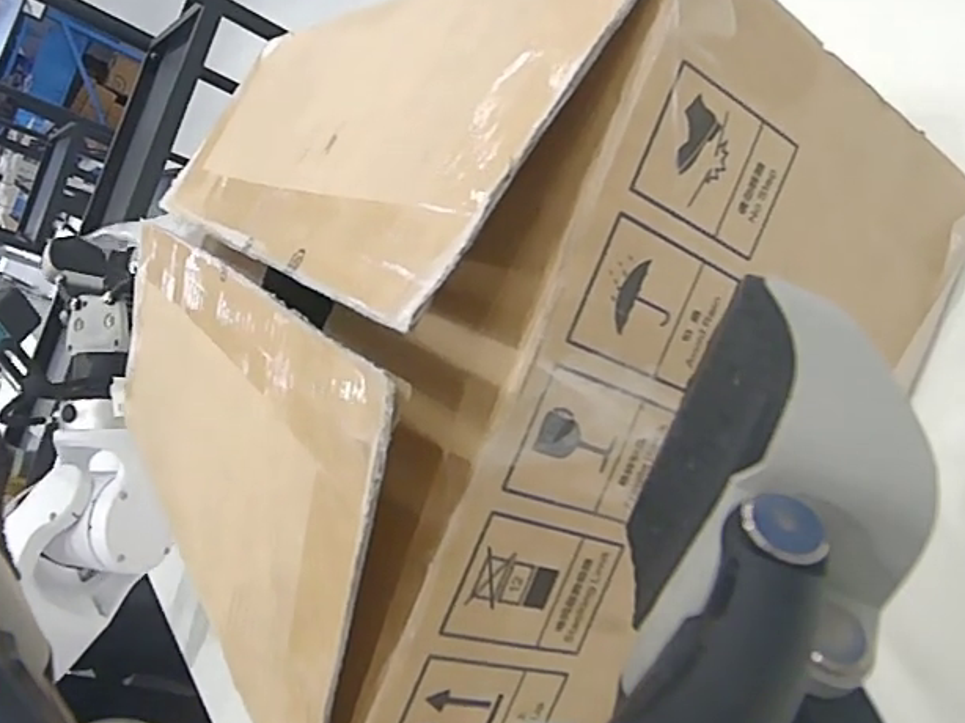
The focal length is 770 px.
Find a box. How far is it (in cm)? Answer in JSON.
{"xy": [513, 140], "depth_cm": 17.4}
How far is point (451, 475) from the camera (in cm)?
18.4
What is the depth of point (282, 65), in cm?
39.9
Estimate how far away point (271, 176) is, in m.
0.307
